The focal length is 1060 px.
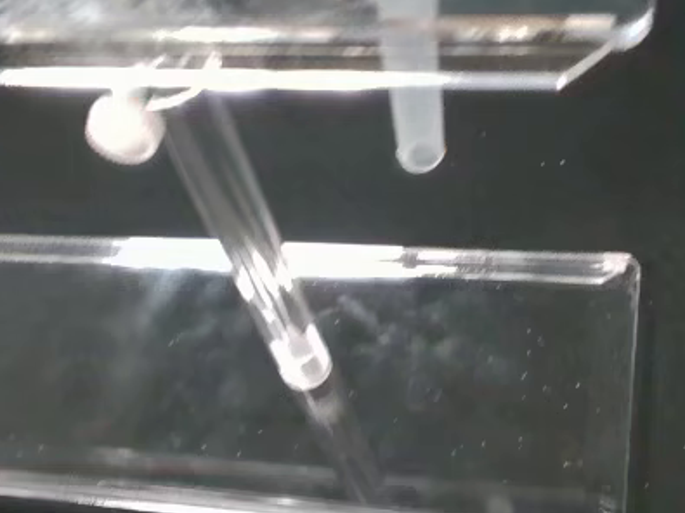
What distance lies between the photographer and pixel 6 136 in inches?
17.08

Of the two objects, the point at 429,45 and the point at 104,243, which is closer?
the point at 429,45

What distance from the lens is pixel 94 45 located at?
17.5 cm

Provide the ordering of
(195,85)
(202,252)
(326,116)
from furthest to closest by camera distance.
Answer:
(326,116), (202,252), (195,85)

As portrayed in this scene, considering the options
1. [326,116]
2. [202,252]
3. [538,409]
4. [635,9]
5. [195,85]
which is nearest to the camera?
[635,9]

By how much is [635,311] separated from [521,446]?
57 millimetres

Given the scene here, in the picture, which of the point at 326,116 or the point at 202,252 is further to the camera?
the point at 326,116

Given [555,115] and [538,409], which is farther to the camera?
[555,115]

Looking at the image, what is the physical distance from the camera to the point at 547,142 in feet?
1.229

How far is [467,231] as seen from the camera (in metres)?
0.359

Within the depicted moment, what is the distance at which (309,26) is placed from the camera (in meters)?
0.167

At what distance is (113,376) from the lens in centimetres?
35.0

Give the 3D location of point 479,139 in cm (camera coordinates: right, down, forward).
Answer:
(4.9, -4.2, 38.2)

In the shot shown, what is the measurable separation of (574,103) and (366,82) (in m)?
0.232

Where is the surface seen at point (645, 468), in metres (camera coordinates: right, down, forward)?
(0.085, 0.060, 0.297)

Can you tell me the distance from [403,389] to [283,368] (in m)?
0.038

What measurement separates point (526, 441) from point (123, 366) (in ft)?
0.444

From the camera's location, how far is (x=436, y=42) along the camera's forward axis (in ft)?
0.526

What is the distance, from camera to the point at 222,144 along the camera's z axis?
0.793 feet

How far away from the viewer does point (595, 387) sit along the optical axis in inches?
12.32

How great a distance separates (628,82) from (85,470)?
0.753ft

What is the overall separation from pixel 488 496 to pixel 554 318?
63 mm

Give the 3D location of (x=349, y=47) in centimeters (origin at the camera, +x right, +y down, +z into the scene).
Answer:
(0.1, -3.2, 16.5)
